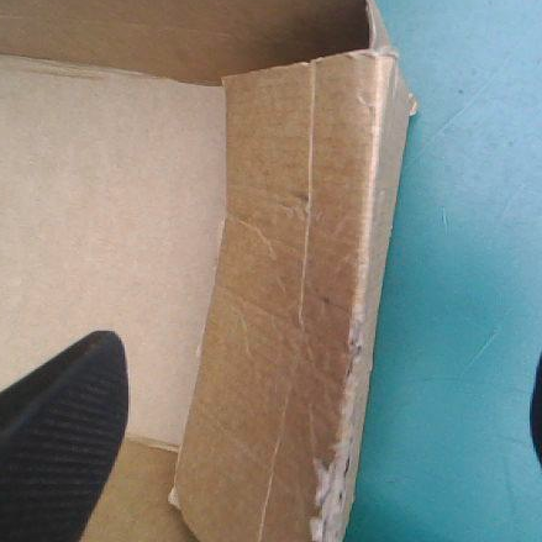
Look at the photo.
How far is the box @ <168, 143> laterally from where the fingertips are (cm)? left 8cm
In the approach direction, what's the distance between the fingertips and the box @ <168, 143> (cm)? 19cm
